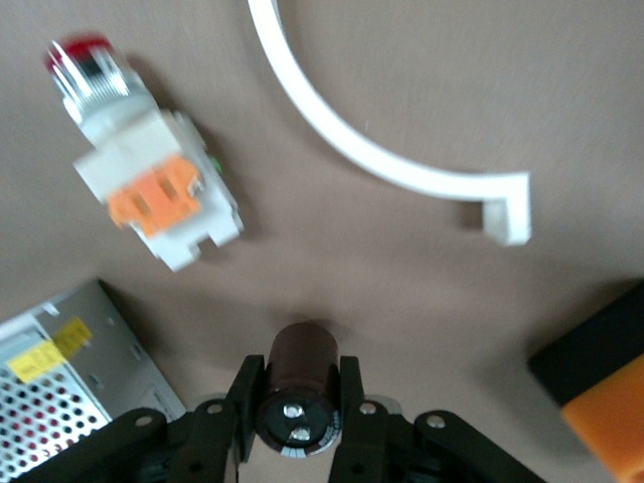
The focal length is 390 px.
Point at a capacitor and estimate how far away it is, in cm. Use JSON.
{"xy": [300, 387], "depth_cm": 12.9}
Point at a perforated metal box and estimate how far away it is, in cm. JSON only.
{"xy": [71, 387], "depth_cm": 14.4}
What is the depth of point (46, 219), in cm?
16.6
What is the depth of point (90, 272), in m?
0.172
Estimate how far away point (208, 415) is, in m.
0.115
